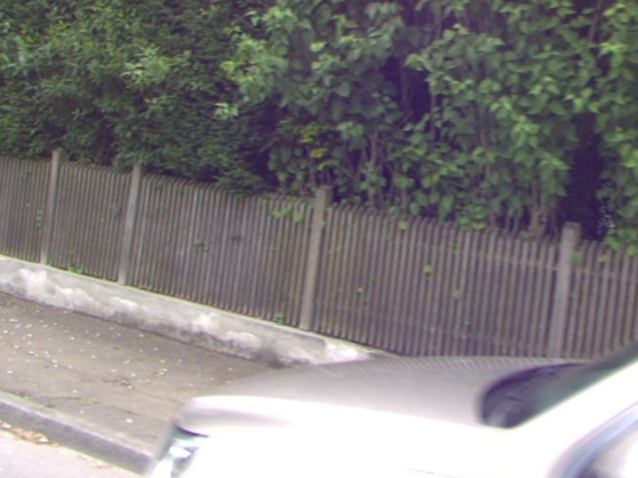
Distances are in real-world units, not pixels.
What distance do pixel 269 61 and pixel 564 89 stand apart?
6.57ft

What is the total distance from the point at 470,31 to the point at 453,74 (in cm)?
37

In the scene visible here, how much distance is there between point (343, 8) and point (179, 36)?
1381 millimetres

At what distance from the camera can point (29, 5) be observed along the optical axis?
27.2 ft

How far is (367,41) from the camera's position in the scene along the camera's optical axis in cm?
600

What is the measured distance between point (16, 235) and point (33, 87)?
1.29 metres

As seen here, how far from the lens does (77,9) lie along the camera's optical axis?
8.08m

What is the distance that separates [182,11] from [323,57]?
5.85ft

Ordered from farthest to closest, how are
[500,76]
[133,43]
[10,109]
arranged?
1. [10,109]
2. [133,43]
3. [500,76]

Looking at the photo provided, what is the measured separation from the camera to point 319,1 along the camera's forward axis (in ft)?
20.4

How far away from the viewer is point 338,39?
20.6 ft

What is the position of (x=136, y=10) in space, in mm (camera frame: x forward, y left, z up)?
(7607, 1399, 1720)

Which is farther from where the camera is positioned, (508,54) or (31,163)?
(31,163)

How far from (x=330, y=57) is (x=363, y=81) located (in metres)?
0.27

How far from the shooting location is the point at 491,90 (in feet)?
18.2

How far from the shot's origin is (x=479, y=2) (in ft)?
18.5

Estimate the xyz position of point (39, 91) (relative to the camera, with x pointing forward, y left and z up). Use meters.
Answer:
(8.34, 2.32, 1.21)

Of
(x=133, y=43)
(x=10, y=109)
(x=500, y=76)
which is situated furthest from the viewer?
(x=10, y=109)

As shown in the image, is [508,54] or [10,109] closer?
[508,54]

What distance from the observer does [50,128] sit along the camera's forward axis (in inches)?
349

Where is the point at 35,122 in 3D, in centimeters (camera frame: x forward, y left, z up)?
(867, 244, 99)

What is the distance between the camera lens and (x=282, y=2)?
6389mm
